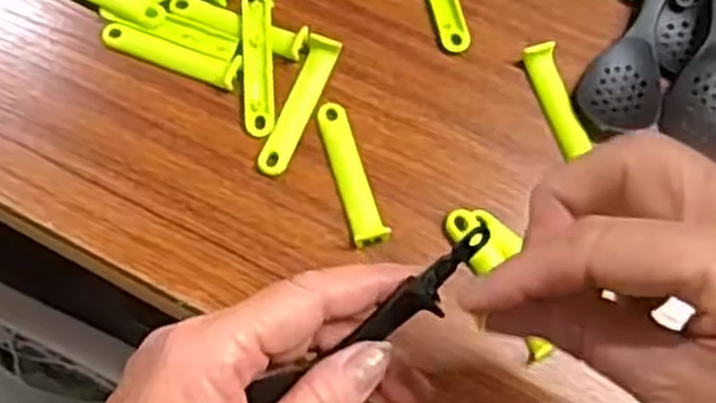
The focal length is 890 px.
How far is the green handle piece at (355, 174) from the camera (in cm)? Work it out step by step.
Endpoints: (322, 104), (373, 243)
True size ≈ 7.2 cm
Apparent size = √((373 - 322)² + (243 - 104)²) = 148 px
Distance = focal length × true size / apparent size = 890 × 7.2 / 148 = 43.3 cm
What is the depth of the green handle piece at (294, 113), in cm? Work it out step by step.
Endpoints: (328, 37), (268, 176)
True size ≈ 7.6 cm
Apparent size = √((328 - 268)² + (176 - 37)²) = 151 px
Distance = focal length × true size / apparent size = 890 × 7.6 / 151 = 44.8 cm
